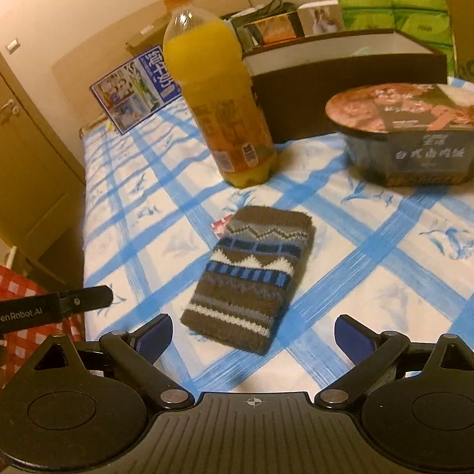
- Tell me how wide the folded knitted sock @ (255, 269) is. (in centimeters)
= 9.1
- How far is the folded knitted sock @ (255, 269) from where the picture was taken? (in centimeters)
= 24.9
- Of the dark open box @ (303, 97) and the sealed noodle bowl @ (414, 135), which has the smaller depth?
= sealed noodle bowl
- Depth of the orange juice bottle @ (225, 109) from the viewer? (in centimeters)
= 28.2
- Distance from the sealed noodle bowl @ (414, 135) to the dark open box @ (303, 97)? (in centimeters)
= 19.0
